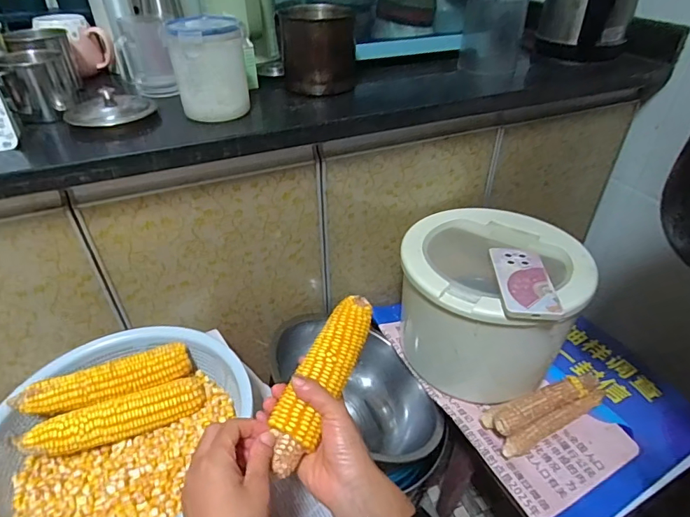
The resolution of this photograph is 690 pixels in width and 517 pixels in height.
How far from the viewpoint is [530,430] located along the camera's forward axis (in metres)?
0.652

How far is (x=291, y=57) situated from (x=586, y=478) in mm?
755

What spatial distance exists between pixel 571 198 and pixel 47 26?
1.052 meters

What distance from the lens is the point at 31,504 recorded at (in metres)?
0.470

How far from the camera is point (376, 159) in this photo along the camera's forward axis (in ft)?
2.323

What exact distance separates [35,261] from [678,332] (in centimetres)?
127.6

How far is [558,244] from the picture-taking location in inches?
27.92

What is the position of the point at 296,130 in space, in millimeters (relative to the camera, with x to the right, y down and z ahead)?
(-66, -174, 596)

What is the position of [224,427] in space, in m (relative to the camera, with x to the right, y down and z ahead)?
(-0.106, 0.150, 0.387)

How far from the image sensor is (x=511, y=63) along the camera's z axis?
2.567 ft

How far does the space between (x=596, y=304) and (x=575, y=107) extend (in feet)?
2.003

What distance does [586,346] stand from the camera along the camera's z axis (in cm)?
81.3

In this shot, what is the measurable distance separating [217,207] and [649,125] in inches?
33.77

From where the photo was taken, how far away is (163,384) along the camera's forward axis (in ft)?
1.803

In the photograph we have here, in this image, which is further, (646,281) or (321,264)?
(646,281)

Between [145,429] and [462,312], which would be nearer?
[145,429]

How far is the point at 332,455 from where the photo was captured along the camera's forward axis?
1.294 ft

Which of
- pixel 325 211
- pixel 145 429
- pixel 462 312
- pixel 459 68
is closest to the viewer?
pixel 145 429

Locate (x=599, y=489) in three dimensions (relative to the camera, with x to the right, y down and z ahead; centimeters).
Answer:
(36.1, 32.8, 61.9)

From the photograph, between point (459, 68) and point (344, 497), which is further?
point (459, 68)

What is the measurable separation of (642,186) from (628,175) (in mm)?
37

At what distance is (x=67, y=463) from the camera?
51.3cm

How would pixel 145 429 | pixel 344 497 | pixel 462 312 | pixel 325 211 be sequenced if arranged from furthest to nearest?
pixel 325 211 → pixel 462 312 → pixel 145 429 → pixel 344 497
